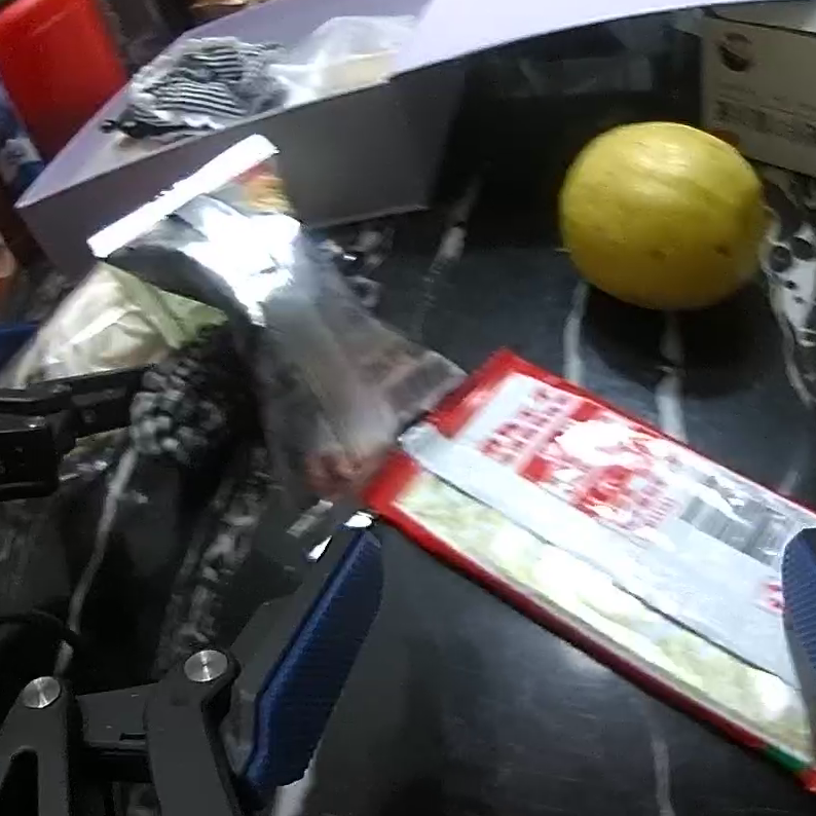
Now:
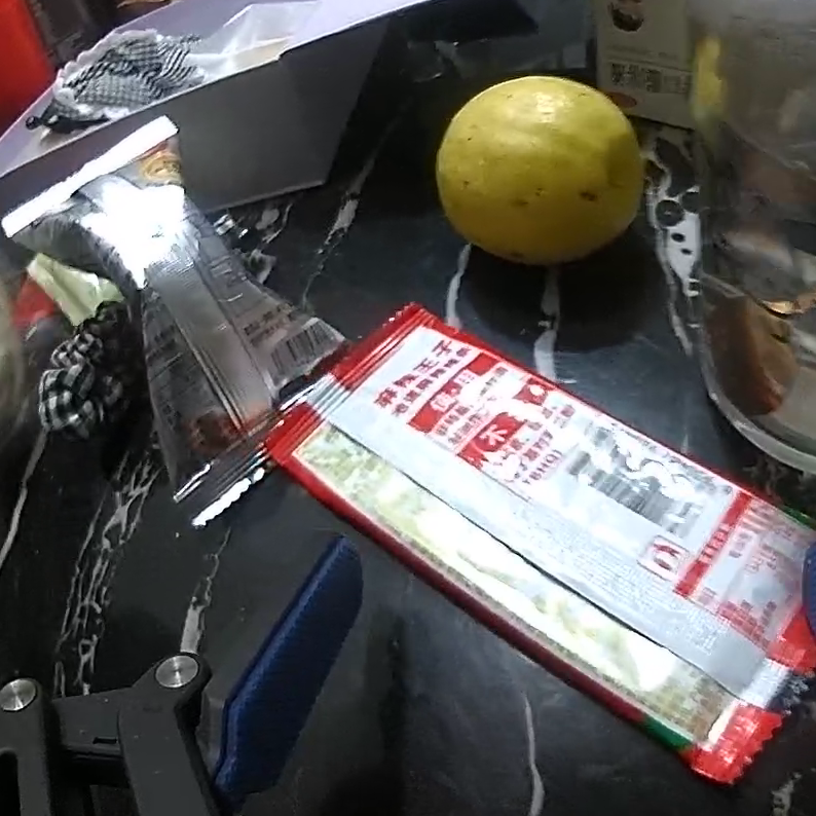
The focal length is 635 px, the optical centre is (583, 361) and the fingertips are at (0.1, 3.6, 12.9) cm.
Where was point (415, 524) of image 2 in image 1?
[532, 573]
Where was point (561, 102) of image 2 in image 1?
[694, 153]
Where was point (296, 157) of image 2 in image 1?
[398, 180]
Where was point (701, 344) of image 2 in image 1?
out of view
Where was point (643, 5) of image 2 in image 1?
[754, 47]
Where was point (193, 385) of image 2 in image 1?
[312, 422]
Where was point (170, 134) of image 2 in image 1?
[268, 154]
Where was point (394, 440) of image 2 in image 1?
[503, 489]
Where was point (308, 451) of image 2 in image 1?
[413, 502]
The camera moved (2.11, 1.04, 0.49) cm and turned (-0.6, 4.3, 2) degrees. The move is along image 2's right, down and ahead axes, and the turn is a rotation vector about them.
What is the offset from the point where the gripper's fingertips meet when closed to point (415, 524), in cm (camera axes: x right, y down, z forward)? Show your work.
In image 1: (532, 573)
Lens distortion: too large to triangulate
Depth ~ 13.3 cm
Right of the camera ~ -3.7 cm
Down from the camera ~ 3.6 cm
Offset = (right, down, depth) - fingertips = (-3.7, 3.6, 13.3) - (0.1, 3.6, 12.9) = (-3.8, 0.0, 0.4) cm
Between the fingers? maybe
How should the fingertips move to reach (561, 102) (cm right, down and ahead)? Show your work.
In image 1: (694, 153)
Lens distortion: too large to triangulate
Depth ~ 15.5 cm
Right of the camera ~ -0.6 cm
Down from the camera ~ -6.7 cm
Offset = (right, down, depth) - fingertips = (-0.6, -6.7, 15.5) - (0.1, 3.6, 12.9) = (-0.7, -10.3, 2.6) cm
Between the fingers? no
